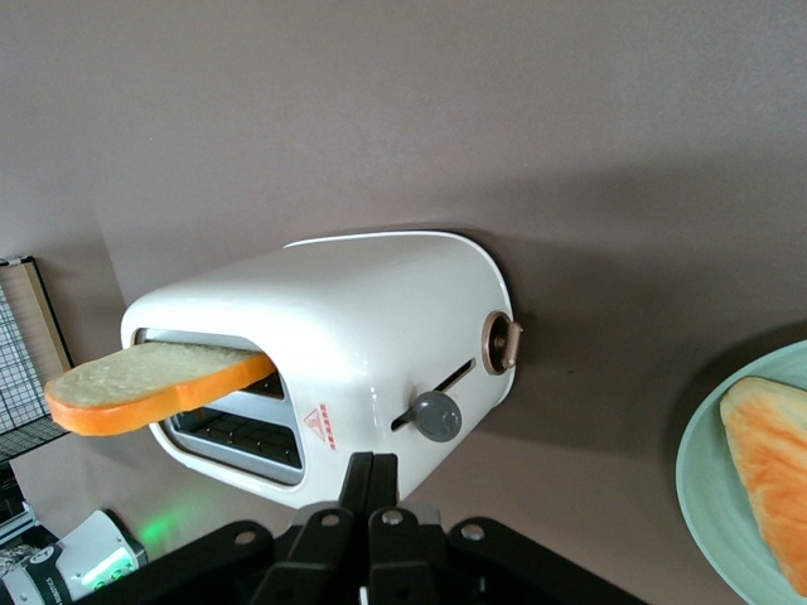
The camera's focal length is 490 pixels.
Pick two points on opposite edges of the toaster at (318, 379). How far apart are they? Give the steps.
Actual size: about 25.6 cm
Endpoints: (154, 435), (512, 315)
Size in pixels = sqrt((512 - 154)^2 + (435 - 315)^2) = 378 px
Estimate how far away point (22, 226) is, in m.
0.781
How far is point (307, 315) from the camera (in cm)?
21.8
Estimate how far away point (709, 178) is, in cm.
24.8
